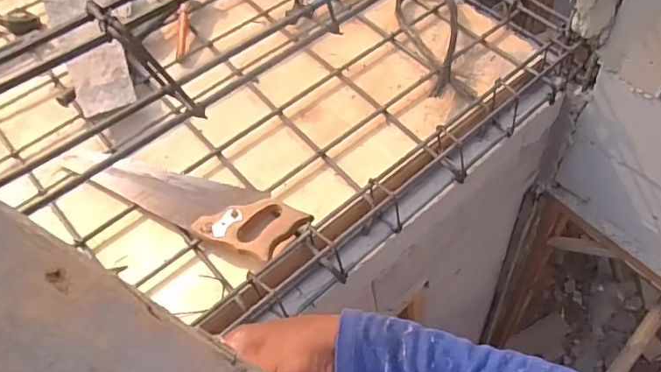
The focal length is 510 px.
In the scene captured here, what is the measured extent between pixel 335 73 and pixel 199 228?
44.9 cm

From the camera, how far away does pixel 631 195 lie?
109.9 cm

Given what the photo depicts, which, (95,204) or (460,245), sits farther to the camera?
(460,245)

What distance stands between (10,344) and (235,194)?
706mm

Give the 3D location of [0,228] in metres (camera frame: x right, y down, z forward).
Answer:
(-0.138, 0.018, 0.235)

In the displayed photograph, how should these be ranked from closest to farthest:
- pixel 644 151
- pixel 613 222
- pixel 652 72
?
pixel 652 72 → pixel 644 151 → pixel 613 222

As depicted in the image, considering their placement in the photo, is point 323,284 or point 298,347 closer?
point 298,347

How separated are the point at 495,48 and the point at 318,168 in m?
0.495

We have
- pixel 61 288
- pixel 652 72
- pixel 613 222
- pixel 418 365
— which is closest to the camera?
pixel 61 288

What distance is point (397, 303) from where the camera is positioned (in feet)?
3.926

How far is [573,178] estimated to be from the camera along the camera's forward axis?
122.9 cm

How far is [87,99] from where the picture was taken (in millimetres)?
1063

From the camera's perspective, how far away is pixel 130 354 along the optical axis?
0.900ft

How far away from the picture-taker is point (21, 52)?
4.047 ft

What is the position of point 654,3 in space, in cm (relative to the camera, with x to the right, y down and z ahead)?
(55.8, -31.6, 81.6)

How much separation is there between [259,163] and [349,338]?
689mm

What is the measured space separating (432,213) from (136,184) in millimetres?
558

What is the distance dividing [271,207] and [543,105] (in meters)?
0.616

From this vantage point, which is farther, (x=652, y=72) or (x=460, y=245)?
(x=460, y=245)

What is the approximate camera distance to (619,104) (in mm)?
992

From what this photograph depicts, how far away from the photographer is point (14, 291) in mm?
244

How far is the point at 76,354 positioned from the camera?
0.262 meters

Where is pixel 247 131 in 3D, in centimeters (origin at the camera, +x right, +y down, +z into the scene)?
(-16.2, -10.9, 105.3)
